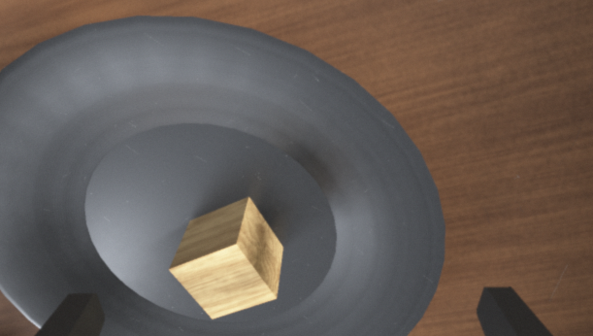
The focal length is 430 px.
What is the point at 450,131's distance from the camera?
7.21 inches

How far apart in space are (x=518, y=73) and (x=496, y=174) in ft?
0.15

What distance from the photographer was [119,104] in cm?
17.5

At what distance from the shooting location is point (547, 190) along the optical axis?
7.68 inches

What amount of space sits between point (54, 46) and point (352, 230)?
14.3 centimetres

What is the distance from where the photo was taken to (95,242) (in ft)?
0.73

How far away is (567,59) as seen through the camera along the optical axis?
16.5 cm

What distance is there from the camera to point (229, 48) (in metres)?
0.15

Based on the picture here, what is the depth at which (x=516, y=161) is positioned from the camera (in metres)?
0.19

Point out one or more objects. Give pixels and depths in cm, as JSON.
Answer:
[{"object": "plate", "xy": [178, 149], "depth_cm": 19.1}, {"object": "block", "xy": [229, 259], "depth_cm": 17.6}]

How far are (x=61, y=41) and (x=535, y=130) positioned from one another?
18.7cm

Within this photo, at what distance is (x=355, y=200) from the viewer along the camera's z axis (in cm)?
19.3

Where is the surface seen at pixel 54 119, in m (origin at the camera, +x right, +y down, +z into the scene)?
(-0.099, -0.020, 0.175)

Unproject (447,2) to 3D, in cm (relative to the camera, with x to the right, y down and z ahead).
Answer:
(5.5, -6.0, 15.8)
